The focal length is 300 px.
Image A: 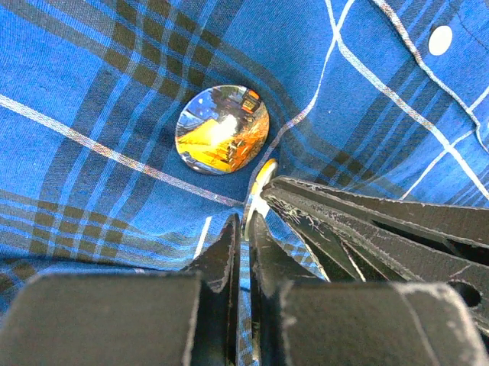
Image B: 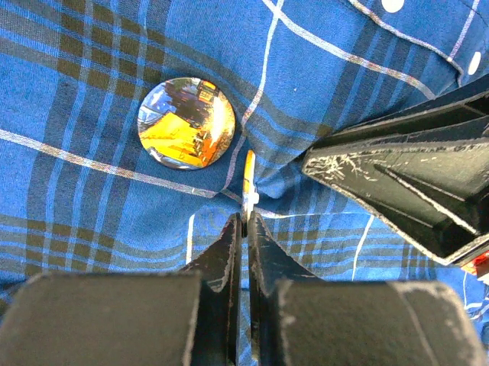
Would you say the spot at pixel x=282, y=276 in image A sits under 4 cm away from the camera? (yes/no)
No

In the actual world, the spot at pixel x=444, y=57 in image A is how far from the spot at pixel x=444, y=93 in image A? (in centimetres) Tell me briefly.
Roughly 2.0 cm.

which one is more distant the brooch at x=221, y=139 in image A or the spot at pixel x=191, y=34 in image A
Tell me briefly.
The brooch at x=221, y=139 in image A, by depth.

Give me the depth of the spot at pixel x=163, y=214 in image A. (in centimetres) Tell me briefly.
Estimated at 13.8 cm.

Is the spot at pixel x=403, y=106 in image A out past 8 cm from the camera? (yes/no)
Yes

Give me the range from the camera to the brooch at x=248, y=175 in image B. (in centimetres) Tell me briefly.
Maybe 14.3 cm.

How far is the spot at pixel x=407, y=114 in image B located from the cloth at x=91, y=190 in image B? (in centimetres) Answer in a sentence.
The distance is about 14.8 cm.

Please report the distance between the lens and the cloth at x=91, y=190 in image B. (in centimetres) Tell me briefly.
Maybe 12.9 cm.

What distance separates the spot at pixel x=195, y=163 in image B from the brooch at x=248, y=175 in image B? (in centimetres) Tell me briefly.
Somewhere around 2.6 cm.

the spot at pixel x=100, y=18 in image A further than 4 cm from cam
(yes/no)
Yes

